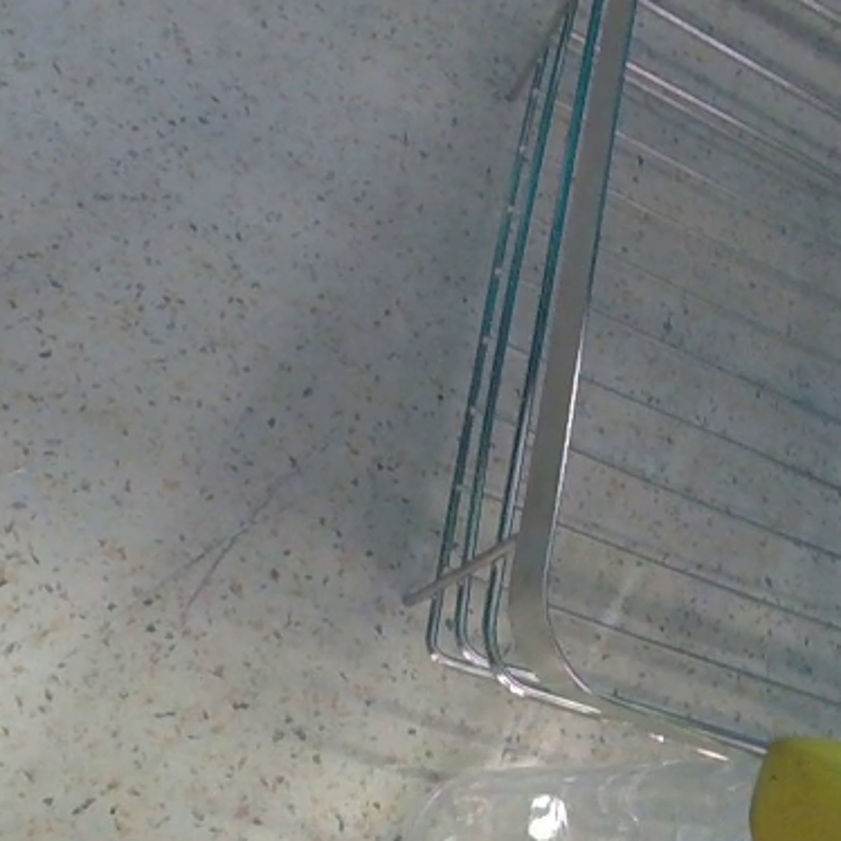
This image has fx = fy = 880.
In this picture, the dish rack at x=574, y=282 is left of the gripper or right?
right

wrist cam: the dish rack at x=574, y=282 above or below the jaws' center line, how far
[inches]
up: 0.4

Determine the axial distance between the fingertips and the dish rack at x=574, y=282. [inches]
6.3

